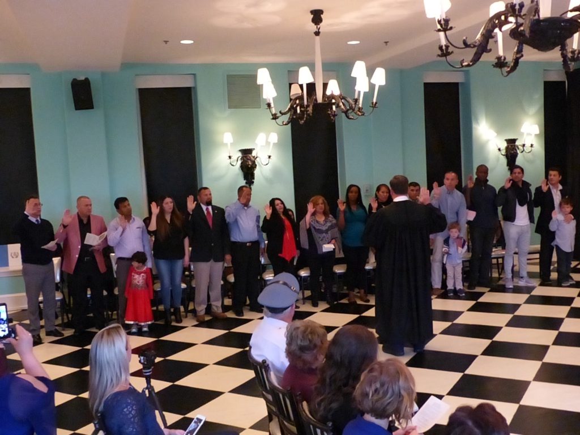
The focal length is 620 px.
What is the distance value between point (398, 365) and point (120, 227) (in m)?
4.76

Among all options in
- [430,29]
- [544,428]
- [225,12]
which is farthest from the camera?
[430,29]

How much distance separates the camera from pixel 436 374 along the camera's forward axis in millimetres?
4734

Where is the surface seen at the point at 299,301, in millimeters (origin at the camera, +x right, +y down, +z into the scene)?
(113, 1020, 7551)

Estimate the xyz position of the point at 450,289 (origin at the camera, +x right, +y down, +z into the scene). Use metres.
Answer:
(1.90, 0.85, 7.38)

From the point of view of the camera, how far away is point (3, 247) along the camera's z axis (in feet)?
25.1

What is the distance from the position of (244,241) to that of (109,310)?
1.88 meters

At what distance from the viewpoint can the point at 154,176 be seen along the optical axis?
8352 millimetres

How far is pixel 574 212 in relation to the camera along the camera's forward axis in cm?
905

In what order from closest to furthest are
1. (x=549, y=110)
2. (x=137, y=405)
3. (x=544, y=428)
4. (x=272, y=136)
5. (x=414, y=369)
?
(x=137, y=405)
(x=544, y=428)
(x=414, y=369)
(x=272, y=136)
(x=549, y=110)

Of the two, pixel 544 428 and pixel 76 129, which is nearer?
pixel 544 428

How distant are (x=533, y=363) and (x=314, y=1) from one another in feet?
11.8

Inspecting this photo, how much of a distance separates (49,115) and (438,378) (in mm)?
5684

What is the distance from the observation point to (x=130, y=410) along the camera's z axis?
7.55 feet

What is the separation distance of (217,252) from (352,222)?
1.68 m

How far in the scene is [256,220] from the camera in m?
7.05

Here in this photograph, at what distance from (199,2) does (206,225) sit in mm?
2388

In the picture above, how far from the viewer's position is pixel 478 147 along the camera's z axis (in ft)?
31.2

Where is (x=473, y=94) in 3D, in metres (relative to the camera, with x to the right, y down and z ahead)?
(2.80, -1.87, 9.52)

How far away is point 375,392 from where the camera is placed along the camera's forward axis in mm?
2197

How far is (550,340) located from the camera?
17.8ft

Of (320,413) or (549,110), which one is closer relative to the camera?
(320,413)

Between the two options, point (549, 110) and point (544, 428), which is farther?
point (549, 110)
